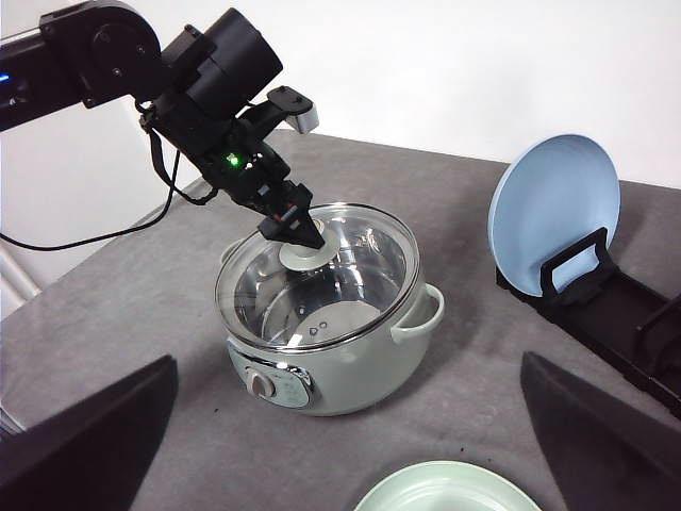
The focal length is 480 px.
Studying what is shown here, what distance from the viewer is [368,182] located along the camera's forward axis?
0.913 m

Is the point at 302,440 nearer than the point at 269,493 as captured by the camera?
No

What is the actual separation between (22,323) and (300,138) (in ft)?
2.132

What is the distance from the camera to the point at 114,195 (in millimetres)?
1562

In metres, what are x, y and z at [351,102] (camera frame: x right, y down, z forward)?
(0.004, -0.315, 1.002)

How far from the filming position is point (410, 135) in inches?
38.00

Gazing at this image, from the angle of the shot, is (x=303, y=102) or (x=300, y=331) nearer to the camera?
(x=303, y=102)

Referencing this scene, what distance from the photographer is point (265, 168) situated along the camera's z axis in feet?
1.451

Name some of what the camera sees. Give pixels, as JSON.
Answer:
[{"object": "loose black cable", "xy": [94, 240]}]

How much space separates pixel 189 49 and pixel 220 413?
0.422 m

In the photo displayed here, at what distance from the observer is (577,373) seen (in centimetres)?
54.0

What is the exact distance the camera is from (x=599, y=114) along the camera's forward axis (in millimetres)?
735

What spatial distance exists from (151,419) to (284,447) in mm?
486

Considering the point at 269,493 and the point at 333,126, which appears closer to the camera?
the point at 269,493

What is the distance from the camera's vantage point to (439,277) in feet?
2.272

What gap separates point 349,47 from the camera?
921 mm

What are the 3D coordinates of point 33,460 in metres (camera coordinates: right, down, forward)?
(-0.045, 0.029, 0.068)

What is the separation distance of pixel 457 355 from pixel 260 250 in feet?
0.913
